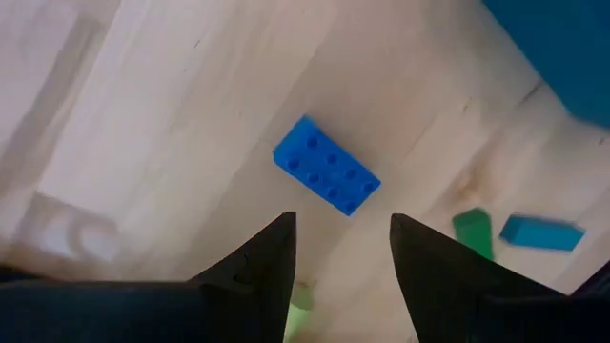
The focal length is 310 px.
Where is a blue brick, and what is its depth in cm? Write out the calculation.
Pixel: (327, 178)
Edge pixels: (287, 135), (362, 202)
Size in pixels = √((362 − 287)² + (202 − 135)²) = 101 px
Actual size ≈ 6.2 cm
Distance = focal length × actual size ÷ size in pixels = 310 × 6.2 ÷ 101 = 19.0 cm
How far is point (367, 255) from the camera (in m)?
0.249
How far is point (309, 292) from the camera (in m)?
0.250
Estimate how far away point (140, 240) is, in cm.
20.6
